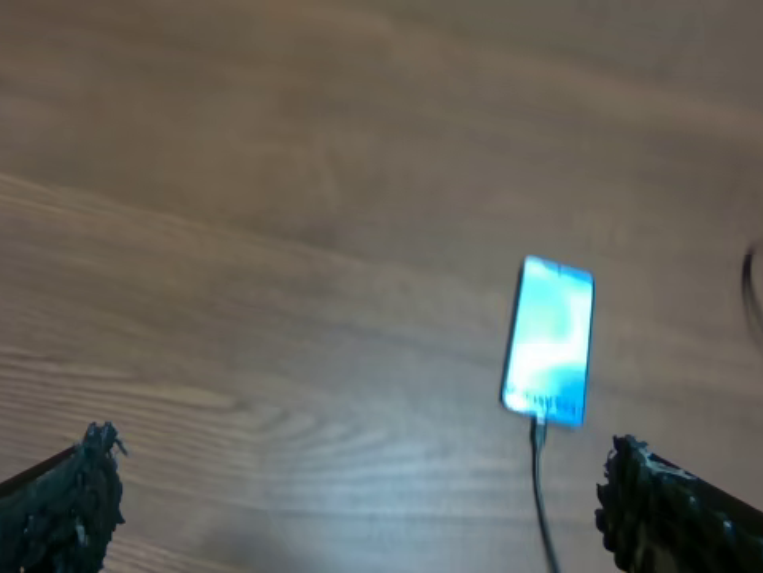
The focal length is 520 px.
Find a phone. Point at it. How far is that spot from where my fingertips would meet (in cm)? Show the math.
Where the fingertips would meet: pixel (363, 470), depth: about 9.5 cm
Phone: pixel (552, 317), depth: about 50.5 cm
Ahead = object depth - fingertip depth = 50.5 - 9.5 = 41.0 cm
Right of the fingertips: about 18.0 cm
Down from the fingertips: about -0.4 cm
Distance = sqrt(ahead^2 + right^2 + down^2) = sqrt(41.0^2 + 18.0^2 + (-0.4)^2) = 44.8 cm
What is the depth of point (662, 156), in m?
0.628
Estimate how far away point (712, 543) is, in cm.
6.9
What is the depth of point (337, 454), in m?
0.432
